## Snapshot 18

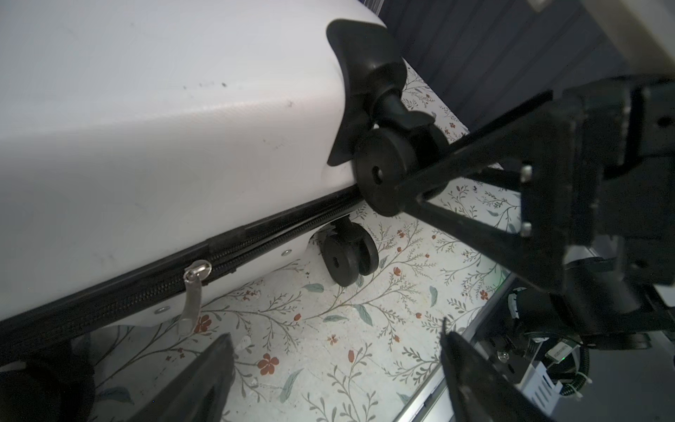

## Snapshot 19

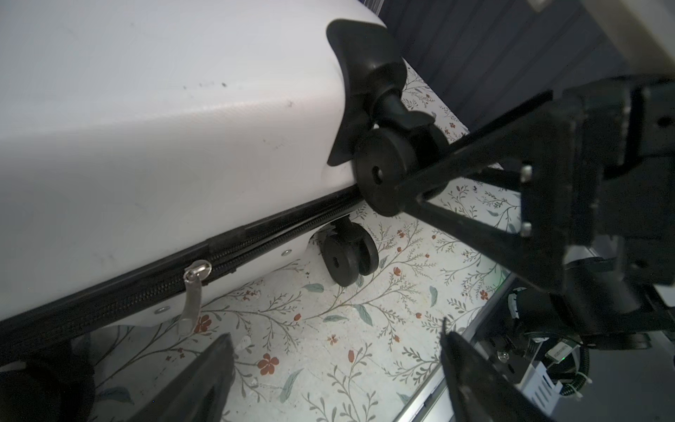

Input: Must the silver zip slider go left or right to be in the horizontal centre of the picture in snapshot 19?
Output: Right.
